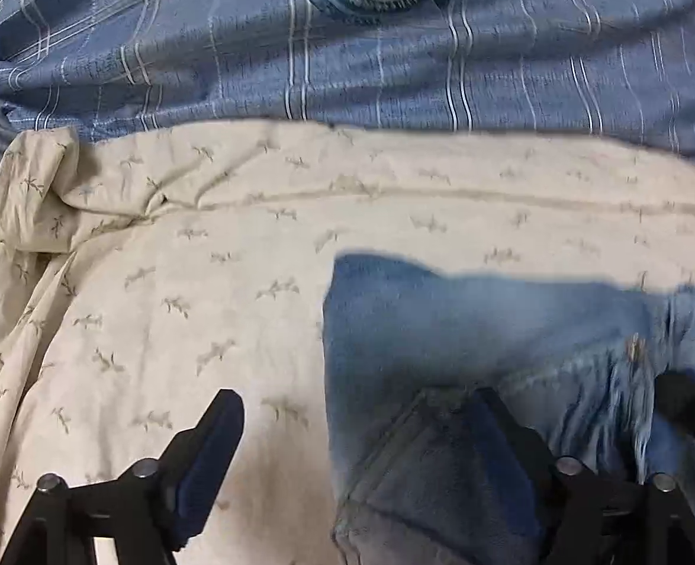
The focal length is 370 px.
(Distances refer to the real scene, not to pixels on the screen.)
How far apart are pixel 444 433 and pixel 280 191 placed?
0.22 meters

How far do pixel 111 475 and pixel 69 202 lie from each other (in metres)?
0.23

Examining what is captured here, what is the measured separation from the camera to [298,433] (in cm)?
15.1

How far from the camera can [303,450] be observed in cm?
14.5

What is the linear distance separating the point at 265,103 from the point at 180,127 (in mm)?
88

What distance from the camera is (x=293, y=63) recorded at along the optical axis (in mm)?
293

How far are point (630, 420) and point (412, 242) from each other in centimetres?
16.4

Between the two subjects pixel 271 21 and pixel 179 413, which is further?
pixel 271 21

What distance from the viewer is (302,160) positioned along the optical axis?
0.961 ft

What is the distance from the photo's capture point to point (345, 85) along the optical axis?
29.3 centimetres

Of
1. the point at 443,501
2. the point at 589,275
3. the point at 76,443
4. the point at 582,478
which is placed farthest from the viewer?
the point at 589,275

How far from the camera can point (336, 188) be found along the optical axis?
0.881ft

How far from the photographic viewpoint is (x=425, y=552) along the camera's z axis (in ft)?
0.29

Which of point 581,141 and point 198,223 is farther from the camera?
point 581,141

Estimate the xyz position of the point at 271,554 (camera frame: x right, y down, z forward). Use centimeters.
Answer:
(-3.1, 11.0, 11.5)

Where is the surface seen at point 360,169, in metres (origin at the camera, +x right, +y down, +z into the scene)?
(0.010, -0.090, 0.279)

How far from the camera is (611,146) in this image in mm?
294

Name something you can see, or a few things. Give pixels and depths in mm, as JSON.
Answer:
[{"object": "cream leaf-print sheet", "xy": [165, 318], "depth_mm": 201}]
